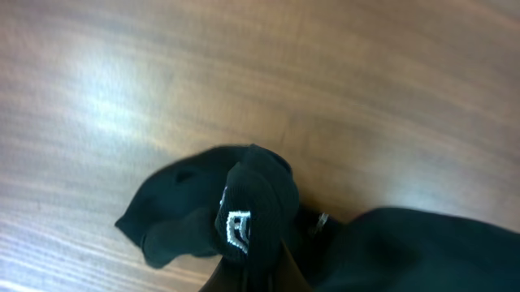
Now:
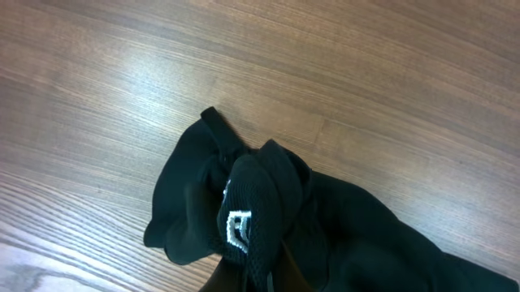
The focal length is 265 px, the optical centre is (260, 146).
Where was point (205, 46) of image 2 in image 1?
[160, 41]
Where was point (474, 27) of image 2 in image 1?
[427, 23]
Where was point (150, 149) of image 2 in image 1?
[101, 155]
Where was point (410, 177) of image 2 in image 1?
[378, 170]
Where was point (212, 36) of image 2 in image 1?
[167, 30]
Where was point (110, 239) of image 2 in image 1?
[55, 262]
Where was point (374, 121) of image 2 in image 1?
[340, 115]
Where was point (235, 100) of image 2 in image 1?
[195, 98]
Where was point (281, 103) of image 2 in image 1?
[245, 100]
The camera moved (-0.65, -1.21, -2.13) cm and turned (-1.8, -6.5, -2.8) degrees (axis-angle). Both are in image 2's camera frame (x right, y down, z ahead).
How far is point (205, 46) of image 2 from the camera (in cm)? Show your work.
Match in image 1: (160, 41)
Lens distortion: small
Without the rotation = (160, 41) rotated by (1.8, 6.5, 2.8) degrees = (197, 31)
Parallax in y = 31 - 46 = -15 px
Pixels from centre = 31 - 146 = -115 px
Depth = (focal length * move down - pixels from centre * move ahead) / parallax = (265 * (-1.21) - (-115) * (-2.13)) / (-15) = (-320.65 - 244.95) / (-15) = -565.6 / (-15) = 37.7 cm
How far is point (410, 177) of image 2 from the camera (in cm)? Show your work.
Match in image 1: (378, 170)
Lens distortion: small
Without the rotation = (378, 170) rotated by (1.8, 6.5, 2.8) degrees = (414, 170)
Parallax in y = 170 - 177 = -7 px, too small to triangulate
Depth by eye ≈ 38.5 cm
